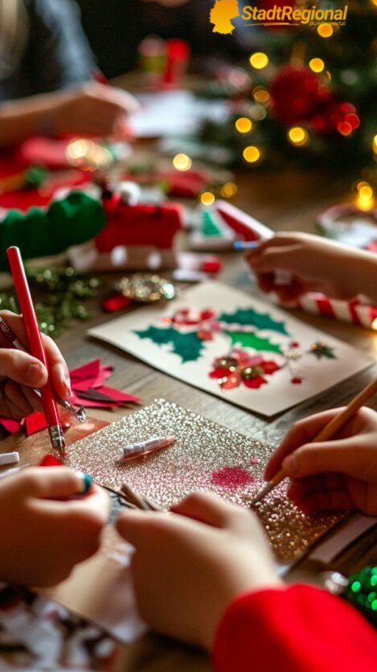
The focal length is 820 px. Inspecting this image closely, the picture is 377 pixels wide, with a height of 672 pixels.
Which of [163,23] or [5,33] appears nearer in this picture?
[5,33]

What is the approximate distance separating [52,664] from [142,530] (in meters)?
0.10

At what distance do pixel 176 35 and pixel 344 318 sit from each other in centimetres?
156

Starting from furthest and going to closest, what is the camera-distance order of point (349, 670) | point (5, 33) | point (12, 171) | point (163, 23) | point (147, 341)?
1. point (163, 23)
2. point (5, 33)
3. point (12, 171)
4. point (147, 341)
5. point (349, 670)

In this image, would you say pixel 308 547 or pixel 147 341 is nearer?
pixel 308 547

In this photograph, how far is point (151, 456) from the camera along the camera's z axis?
29.1 inches

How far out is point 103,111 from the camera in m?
1.57

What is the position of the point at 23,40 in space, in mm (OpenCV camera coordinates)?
(-364, -652, 1827)

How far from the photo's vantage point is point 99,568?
0.60m

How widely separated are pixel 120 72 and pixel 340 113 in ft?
3.99

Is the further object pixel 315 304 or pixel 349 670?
pixel 315 304

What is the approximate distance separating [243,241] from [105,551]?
0.60 metres

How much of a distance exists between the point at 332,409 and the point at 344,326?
0.25m

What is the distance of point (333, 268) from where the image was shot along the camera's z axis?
969mm

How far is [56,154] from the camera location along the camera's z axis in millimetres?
1512

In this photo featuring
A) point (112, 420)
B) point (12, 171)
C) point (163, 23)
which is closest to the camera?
point (112, 420)

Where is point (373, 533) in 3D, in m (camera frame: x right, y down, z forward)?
(0.15, 0.16, 0.65)

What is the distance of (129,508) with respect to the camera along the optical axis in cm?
66

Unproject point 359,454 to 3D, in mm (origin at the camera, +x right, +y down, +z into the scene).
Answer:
(138, 95, 657)

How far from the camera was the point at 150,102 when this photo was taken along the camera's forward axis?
1845 mm

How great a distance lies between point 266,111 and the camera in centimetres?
152

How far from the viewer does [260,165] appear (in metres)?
1.51

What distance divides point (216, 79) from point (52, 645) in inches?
64.4
